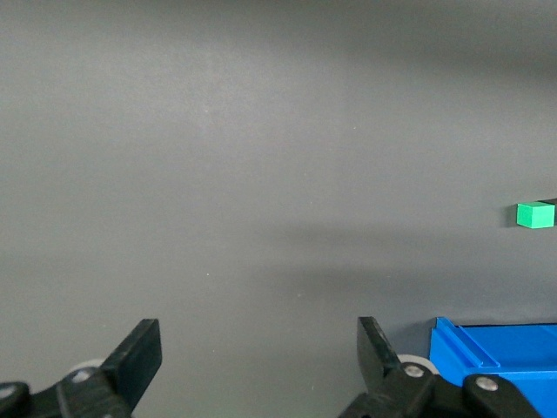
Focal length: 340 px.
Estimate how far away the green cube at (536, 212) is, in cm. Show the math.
Actual size ≈ 4.1 cm
Edge pixels: (536, 202), (536, 228)
Apparent size = 228 − 202 = 26 px
Distance = focal length × actual size / apparent size = 340 × 4.1 / 26 = 53.6 cm
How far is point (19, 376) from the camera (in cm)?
59.6
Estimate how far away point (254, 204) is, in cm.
55.0
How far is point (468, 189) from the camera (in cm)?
55.1
